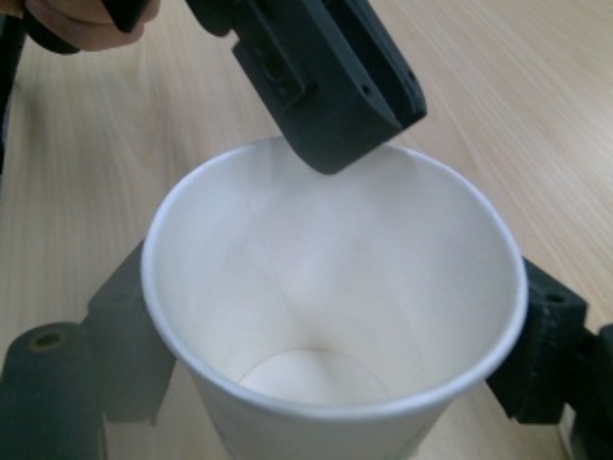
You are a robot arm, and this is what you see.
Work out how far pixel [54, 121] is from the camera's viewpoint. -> ~23.6 centimeters.
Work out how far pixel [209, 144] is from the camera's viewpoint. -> ~23.8 centimeters.
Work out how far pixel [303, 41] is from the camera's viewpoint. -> ~9.2 centimeters.
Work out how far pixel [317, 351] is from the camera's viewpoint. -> ~13.9 centimeters.
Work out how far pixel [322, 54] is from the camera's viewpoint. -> ~9.1 centimeters.
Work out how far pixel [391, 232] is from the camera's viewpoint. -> ~9.7 centimeters.
